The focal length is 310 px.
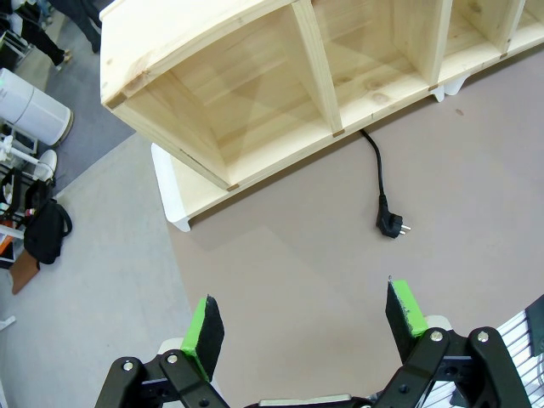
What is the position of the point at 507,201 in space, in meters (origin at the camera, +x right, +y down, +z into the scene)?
(0.397, -0.011, 0.411)

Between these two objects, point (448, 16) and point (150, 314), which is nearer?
point (448, 16)

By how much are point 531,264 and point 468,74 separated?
1.134 ft

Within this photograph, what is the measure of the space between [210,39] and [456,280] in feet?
1.519

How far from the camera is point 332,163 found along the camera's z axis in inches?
20.57

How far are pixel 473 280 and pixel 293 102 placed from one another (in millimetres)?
416

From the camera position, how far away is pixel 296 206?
52.4 centimetres

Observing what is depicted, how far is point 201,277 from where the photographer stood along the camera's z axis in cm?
54.5

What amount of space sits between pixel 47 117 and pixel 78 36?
4.978ft

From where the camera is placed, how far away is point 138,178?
1745 millimetres

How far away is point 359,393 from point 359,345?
8.3cm

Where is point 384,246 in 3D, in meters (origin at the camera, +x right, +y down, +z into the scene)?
(0.178, 0.059, 0.463)

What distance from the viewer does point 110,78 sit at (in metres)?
0.252

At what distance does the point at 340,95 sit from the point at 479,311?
16.41 inches

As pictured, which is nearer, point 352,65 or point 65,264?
point 352,65

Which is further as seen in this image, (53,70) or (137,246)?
(53,70)

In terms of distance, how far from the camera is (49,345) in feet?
5.597

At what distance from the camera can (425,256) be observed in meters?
0.439

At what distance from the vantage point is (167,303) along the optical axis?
58.84 inches

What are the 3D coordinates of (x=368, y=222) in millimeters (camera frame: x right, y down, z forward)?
(156, 22, 480)

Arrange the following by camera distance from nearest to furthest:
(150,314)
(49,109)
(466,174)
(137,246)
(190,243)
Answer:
(466,174), (190,243), (150,314), (137,246), (49,109)

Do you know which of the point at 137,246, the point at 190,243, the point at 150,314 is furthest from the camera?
the point at 137,246

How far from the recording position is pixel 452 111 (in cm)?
47.7
